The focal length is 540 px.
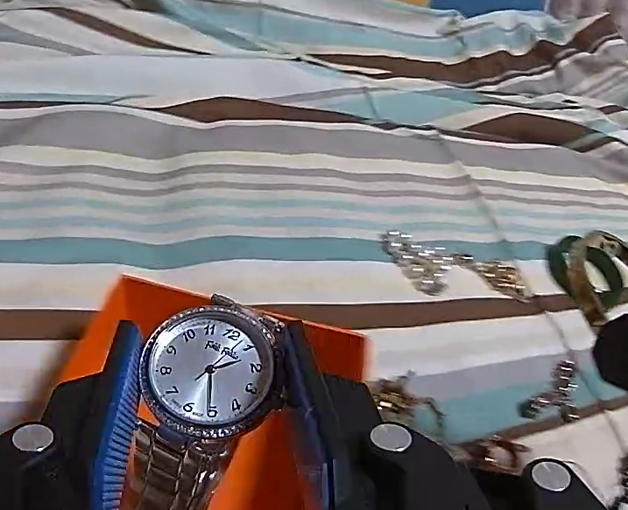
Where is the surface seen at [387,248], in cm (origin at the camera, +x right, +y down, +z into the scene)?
(4.8, -0.4, 34.7)

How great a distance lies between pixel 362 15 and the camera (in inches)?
36.13

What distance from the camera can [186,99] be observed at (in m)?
0.44

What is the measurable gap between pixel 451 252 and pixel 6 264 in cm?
27.9

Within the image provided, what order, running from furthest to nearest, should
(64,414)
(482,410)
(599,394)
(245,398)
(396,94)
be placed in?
1. (396,94)
2. (599,394)
3. (482,410)
4. (245,398)
5. (64,414)

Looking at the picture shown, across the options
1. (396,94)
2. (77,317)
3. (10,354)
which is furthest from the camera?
(396,94)

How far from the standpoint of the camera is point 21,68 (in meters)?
0.41

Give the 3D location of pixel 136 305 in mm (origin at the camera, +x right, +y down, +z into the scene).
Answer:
(-71, 21, 211)

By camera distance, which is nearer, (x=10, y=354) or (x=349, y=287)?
(x=10, y=354)

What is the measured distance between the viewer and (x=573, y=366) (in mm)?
315

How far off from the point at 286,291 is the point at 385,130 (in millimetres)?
233

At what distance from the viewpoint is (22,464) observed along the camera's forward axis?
6.9 cm

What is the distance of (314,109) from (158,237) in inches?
9.15

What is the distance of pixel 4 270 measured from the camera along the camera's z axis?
0.25 metres

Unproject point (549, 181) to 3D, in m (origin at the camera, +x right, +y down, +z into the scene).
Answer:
(0.226, -0.064, 0.476)

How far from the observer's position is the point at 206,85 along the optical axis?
467 millimetres

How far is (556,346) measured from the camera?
0.33 metres

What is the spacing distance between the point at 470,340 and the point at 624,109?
867mm

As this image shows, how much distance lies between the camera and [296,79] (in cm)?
53.5

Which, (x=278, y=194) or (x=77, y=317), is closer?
(x=77, y=317)

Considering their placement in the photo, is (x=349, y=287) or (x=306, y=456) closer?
(x=306, y=456)

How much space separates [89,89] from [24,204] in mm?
172

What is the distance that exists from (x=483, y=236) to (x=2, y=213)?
0.33m
